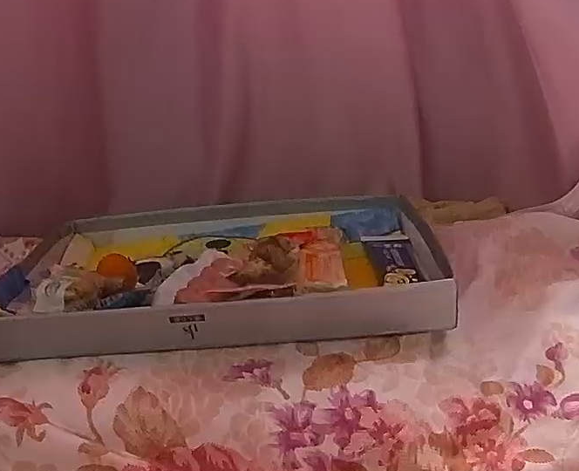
Along the viewing direction, how far away is the surface at column 412, row 159?
A: 357 cm B: 765 cm C: 167 cm D: 78 cm
Answer: D
What's the camera-distance offset of the surface at column 538, row 229 beyond the surface at column 341, row 349?
A: 7 cm B: 2 cm C: 4 cm D: 14 cm
Answer: D
I'd like the distance from the camera to the surface at column 572, row 453.
A: 19 cm B: 36 cm
Answer: B
